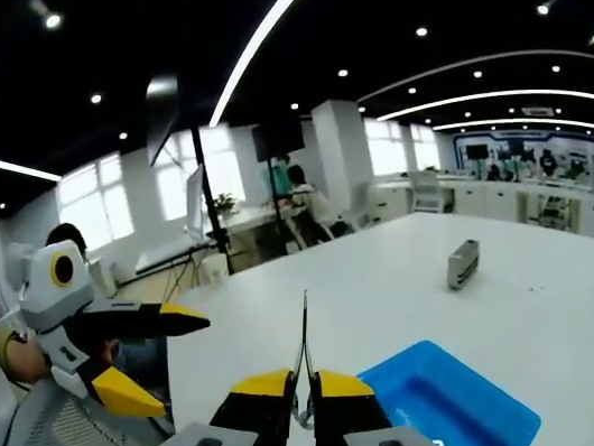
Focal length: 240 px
what depth is the point at x=482, y=124 at
In centimetres, please. Answer: The point at x=482, y=124 sits 437.5cm from the camera.
What's the straight distance from the point at x=482, y=124 over to the point at x=312, y=342 in centimetres? Answer: The actual distance between the point at x=482, y=124 and the point at x=312, y=342 is close to 687.9cm.
Guess how far the point at x=312, y=342 is from the lens. In centimetres, please. Answer: In this image, the depth of the point at x=312, y=342 is roughly 32.1cm.
Work out how far the point at x=367, y=362 is from the camera's viewpoint. In centimetres, please. Answer: The point at x=367, y=362 lies at roughly 25.4cm from the camera.
ok so the point at x=212, y=207 and the point at x=491, y=238, which one is further away from the camera in this shot Answer: Between the point at x=491, y=238 and the point at x=212, y=207, the one that lies farther from the camera is the point at x=212, y=207.
What's the distance from my viewpoint to the point at x=462, y=123 in centimetres? Answer: The point at x=462, y=123 lies at roughly 467.3cm from the camera.
